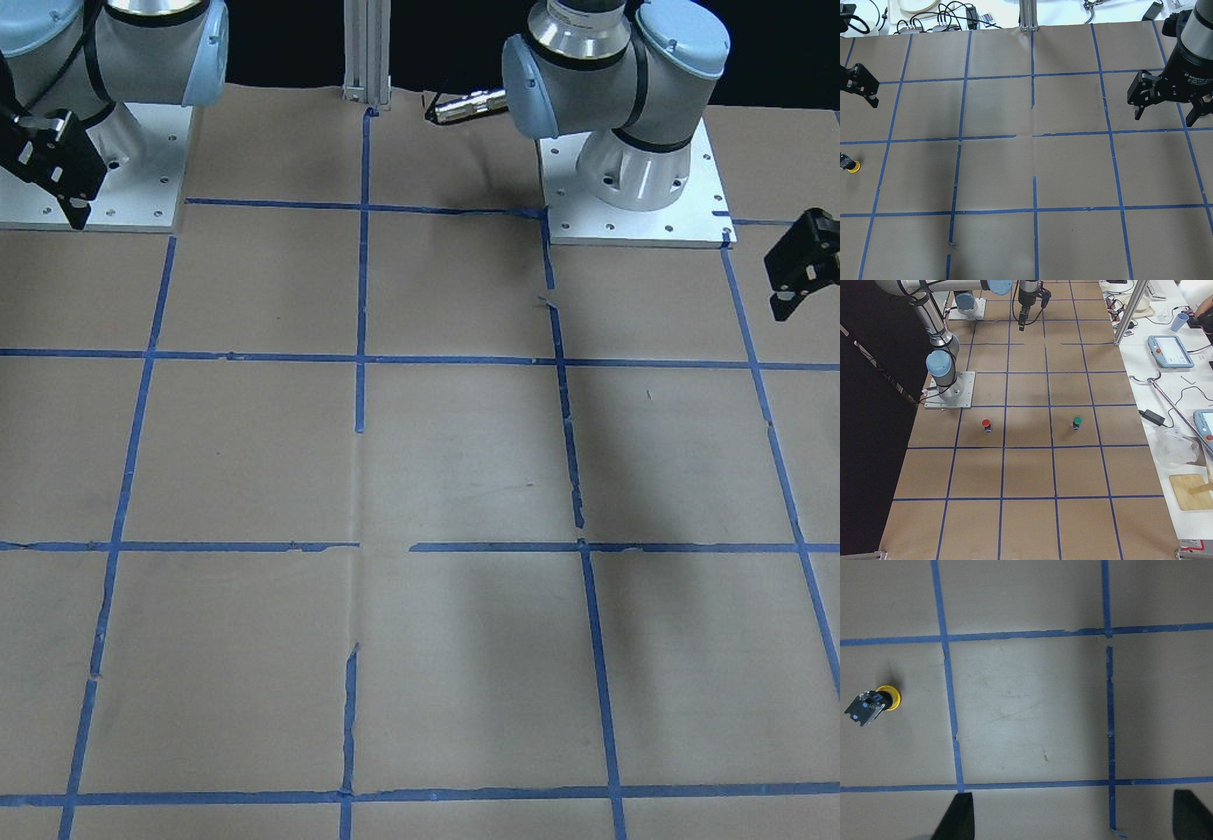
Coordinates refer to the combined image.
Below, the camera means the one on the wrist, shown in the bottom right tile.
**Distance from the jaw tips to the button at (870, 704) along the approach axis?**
0.265 meters

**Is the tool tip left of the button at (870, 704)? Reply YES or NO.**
NO

